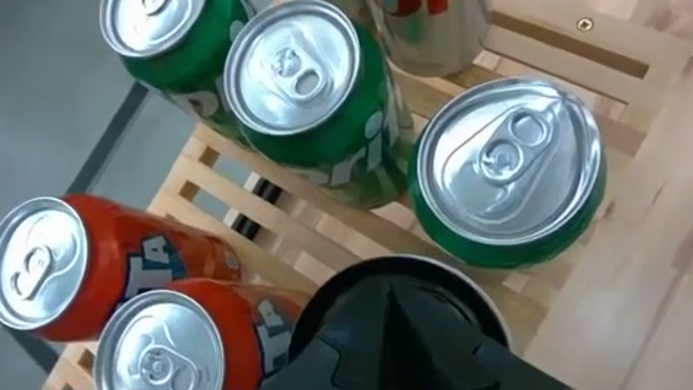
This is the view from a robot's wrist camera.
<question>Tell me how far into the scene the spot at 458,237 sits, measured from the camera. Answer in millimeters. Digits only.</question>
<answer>145</answer>
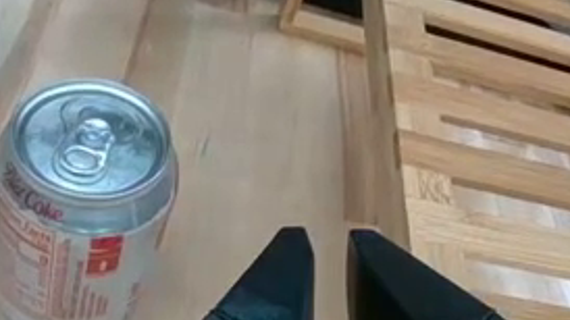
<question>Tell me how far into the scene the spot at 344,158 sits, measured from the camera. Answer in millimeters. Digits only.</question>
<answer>433</answer>
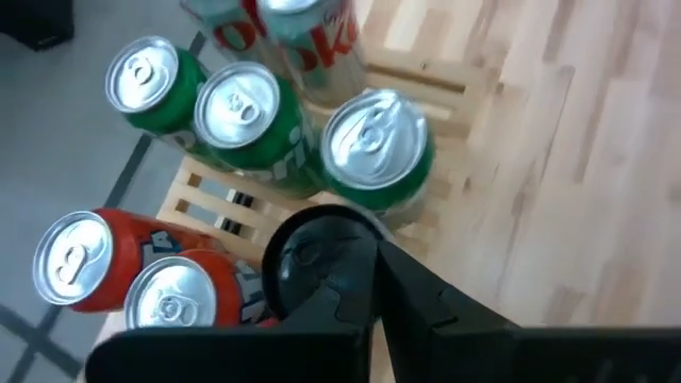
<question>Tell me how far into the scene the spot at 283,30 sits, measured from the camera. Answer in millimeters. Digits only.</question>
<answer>221</answer>
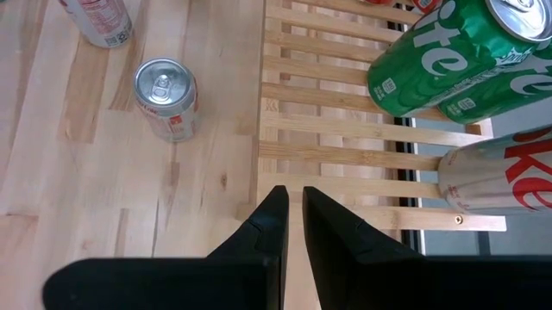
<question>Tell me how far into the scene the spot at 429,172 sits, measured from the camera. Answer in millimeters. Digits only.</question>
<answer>273</answer>
